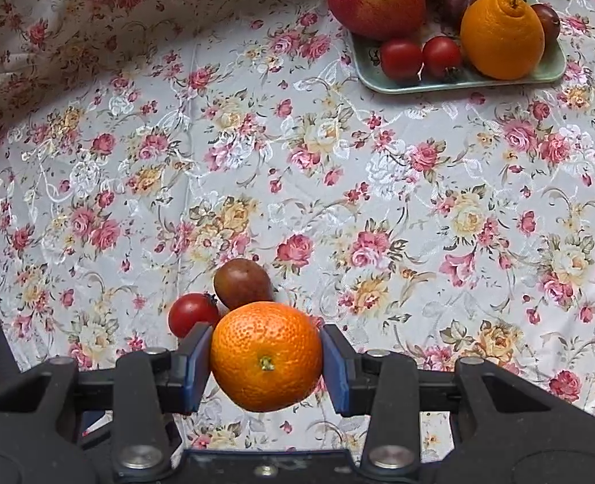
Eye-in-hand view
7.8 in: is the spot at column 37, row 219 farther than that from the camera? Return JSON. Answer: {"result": true}
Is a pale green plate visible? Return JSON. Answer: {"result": true}
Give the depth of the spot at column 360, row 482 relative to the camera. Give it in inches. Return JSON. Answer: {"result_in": 2.1}
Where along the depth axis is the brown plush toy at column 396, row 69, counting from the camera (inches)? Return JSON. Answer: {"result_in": null}
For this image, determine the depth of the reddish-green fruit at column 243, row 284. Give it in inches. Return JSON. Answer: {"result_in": 10.7}
